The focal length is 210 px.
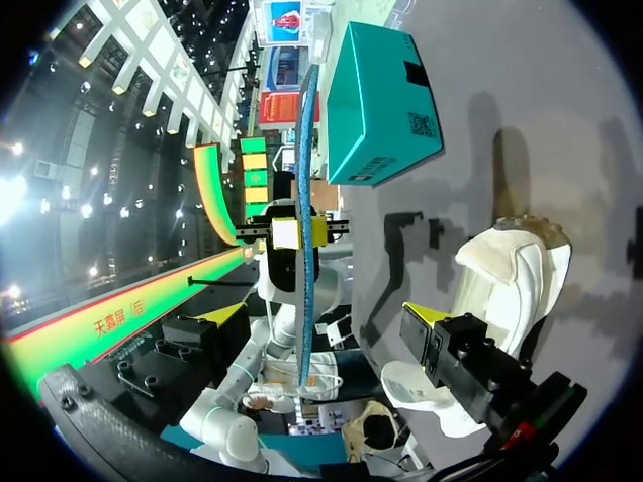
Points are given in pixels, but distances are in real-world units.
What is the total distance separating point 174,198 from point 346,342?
6.654 meters

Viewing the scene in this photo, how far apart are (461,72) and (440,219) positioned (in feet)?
0.821

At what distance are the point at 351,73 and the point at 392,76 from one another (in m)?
0.244

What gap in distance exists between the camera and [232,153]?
23.042 ft

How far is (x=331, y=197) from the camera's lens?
501.3 cm

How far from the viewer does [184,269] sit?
244.78 inches

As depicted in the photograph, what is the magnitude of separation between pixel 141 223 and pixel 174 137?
295.6 cm

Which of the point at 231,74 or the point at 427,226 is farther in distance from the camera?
the point at 231,74

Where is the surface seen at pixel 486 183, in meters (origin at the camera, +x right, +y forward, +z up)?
(0.212, 0.207, 0.071)

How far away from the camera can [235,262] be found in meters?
8.221

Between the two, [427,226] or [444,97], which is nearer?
[444,97]

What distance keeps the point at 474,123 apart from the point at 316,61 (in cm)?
680.3

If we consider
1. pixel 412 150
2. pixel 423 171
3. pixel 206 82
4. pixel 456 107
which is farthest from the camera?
pixel 206 82

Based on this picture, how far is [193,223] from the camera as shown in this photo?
266.10 inches

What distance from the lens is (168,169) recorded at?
518.3 cm

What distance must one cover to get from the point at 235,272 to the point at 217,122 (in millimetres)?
5985

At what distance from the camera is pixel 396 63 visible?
0.268 metres

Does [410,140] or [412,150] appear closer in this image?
[410,140]

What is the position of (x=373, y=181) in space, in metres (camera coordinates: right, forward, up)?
(0.145, 0.569, 0.165)

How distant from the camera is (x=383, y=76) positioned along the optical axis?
0.266m

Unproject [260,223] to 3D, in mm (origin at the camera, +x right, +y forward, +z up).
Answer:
(-72, 247, 20)

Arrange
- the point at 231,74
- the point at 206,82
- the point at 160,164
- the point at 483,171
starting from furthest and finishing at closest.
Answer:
the point at 231,74 → the point at 206,82 → the point at 160,164 → the point at 483,171

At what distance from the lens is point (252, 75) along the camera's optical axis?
255.01 inches
